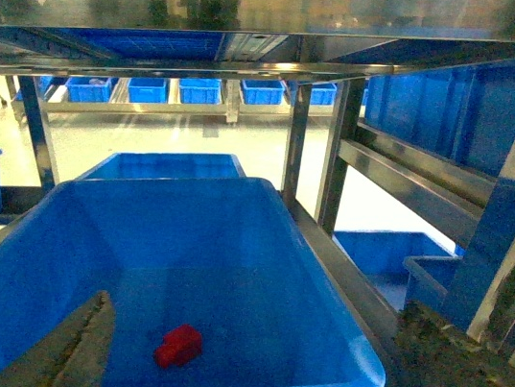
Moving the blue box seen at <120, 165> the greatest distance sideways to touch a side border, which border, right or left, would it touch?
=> right
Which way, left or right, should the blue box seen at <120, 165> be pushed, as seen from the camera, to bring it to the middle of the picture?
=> right
